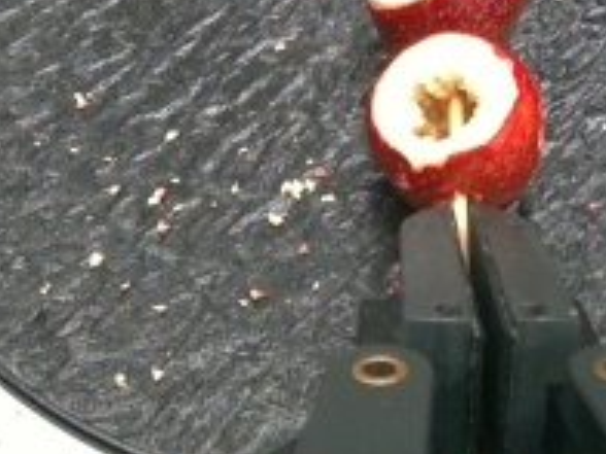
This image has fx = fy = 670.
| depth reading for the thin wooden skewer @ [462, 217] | 9.7 cm |
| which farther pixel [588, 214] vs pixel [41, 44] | Pixel [41, 44] |
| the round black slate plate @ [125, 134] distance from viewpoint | 13.4 cm |
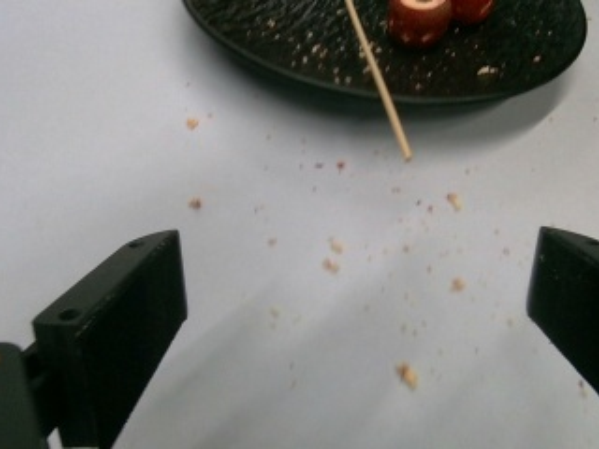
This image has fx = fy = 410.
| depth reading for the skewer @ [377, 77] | 16.6 cm |
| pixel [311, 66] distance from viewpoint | 16.9 cm |
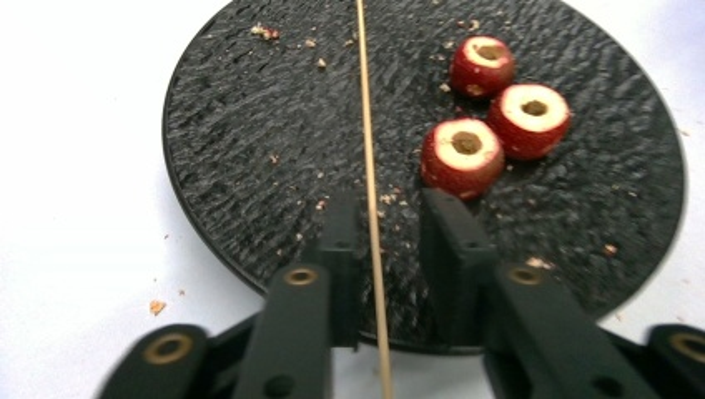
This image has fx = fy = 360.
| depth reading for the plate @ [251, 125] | 14.7 cm |
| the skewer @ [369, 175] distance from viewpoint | 14.2 cm |
